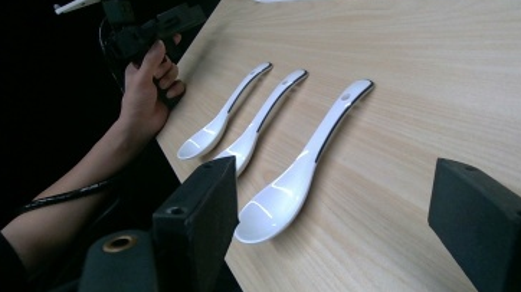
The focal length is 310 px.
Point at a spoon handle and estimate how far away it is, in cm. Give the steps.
Location: (361, 85)
Endpoints: (308, 155), (365, 79)
Size in the image = √((365 - 308)² + (155 - 79)²) = 95 px
Physical size ≈ 6.6 cm
Distance = focal length × physical size / size in the image = 310 × 6.6 / 95 = 21.5 cm
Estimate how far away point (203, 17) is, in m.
0.49
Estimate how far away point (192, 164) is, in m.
0.34
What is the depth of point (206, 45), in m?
0.53
